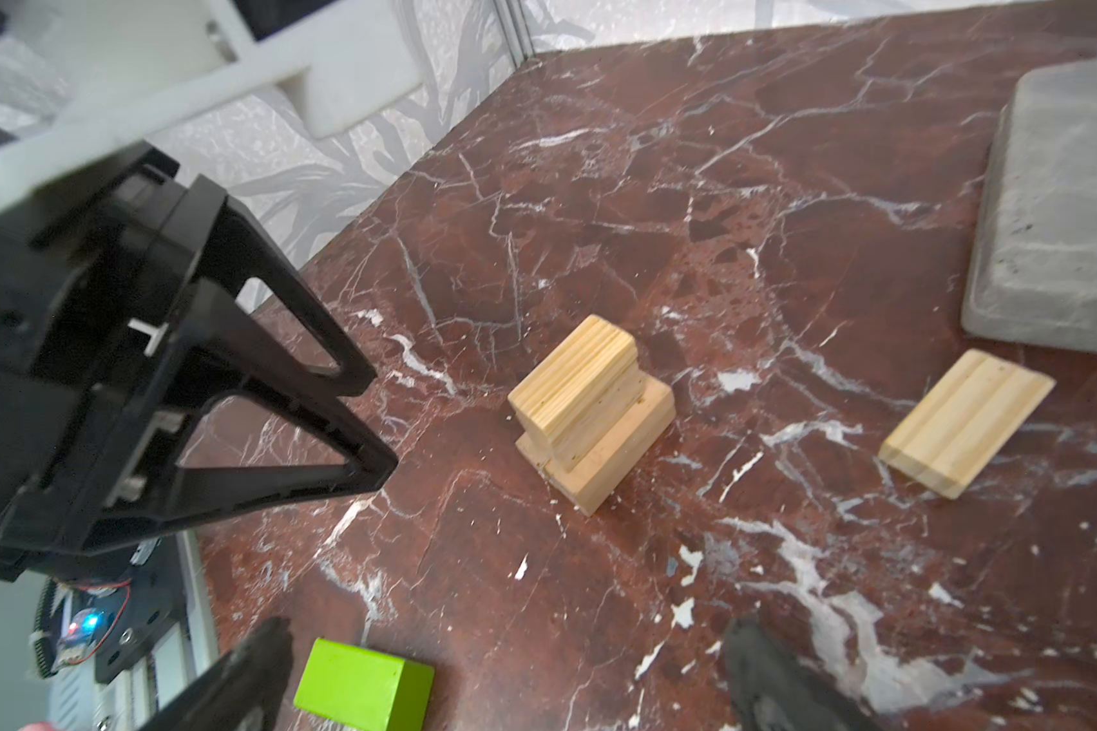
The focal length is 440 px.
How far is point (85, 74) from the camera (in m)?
0.092
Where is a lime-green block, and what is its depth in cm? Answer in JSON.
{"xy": [362, 688], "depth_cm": 21.1}
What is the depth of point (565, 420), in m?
0.204
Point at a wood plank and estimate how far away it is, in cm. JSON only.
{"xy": [976, 406], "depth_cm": 18.5}
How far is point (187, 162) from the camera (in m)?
0.555
